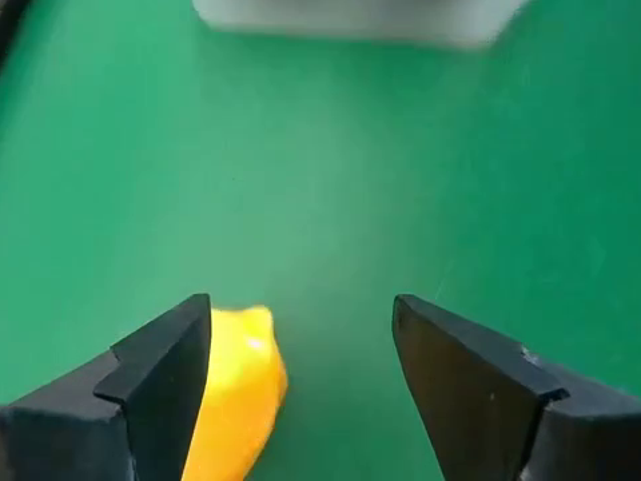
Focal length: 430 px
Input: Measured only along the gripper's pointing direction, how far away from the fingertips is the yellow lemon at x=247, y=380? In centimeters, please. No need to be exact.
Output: about 2 cm
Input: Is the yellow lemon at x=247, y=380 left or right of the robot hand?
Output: left
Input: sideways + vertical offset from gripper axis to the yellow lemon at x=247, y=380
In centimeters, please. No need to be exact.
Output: 2 cm to the left, 3 cm down
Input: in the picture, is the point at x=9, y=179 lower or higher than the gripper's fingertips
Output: higher
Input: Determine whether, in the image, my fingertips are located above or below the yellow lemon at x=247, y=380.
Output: above
